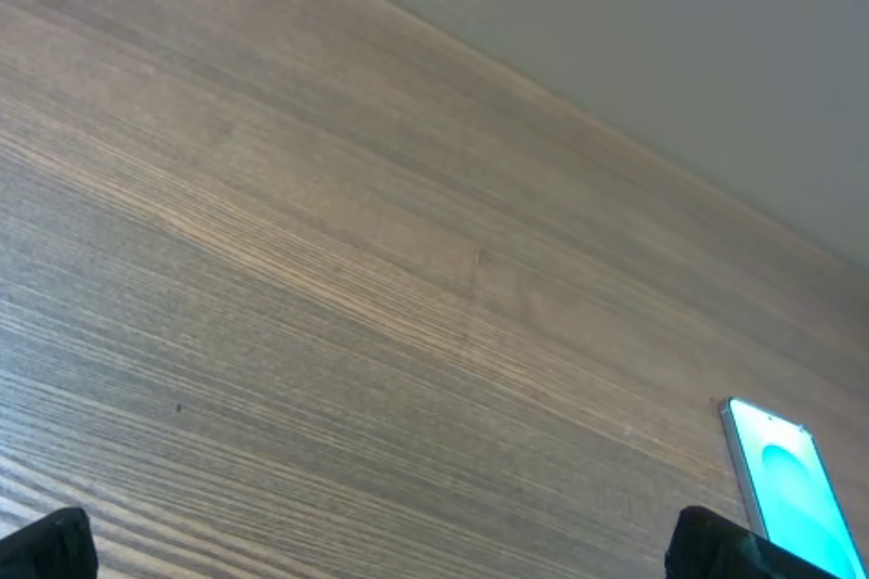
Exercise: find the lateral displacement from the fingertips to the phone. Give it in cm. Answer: right 23.3 centimeters
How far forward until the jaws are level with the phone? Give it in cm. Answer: 19.2 centimeters
